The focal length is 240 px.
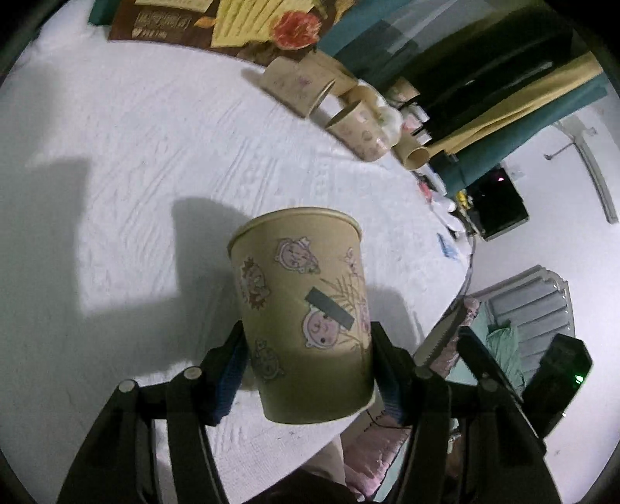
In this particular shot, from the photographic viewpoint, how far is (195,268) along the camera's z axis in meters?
0.132

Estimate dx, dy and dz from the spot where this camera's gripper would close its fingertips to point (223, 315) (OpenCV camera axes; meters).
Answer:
(-0.049, -0.005, 0.001)

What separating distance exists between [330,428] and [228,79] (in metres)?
0.387

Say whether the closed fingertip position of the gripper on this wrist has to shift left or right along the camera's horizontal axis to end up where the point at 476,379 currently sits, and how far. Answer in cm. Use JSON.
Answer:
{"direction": "right", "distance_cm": 13.7}

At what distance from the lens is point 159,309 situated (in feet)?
0.357

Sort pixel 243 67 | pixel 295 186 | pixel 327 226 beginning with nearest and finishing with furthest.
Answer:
pixel 327 226
pixel 295 186
pixel 243 67

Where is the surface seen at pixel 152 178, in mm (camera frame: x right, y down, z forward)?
(-106, -59, 130)

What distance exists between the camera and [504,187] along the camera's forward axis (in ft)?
4.355

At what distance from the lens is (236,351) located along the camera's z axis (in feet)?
0.307

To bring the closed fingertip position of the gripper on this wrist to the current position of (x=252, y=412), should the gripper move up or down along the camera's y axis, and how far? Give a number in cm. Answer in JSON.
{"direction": "down", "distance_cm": 5.1}

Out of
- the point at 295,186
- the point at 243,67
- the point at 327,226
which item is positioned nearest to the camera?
the point at 327,226

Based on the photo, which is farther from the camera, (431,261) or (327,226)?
(431,261)

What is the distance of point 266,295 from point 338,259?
32mm

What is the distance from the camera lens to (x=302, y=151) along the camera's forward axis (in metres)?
0.252

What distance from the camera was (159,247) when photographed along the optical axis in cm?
12.0

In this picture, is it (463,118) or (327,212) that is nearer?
(327,212)

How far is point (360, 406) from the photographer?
84mm

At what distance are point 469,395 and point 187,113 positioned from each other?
0.276m

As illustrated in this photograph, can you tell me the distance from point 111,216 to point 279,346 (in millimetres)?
123

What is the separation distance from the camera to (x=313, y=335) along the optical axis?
8.5 centimetres

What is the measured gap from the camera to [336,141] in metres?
0.321

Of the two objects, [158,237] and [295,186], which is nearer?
[158,237]

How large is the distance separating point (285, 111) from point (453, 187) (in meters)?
1.034

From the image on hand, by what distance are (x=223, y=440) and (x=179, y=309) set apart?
3.07 inches

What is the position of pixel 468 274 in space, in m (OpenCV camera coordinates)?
(0.439, 0.026, 0.544)

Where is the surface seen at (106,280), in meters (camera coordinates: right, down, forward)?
(-0.107, 0.009, 0.093)

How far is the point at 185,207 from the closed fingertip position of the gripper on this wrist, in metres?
0.109
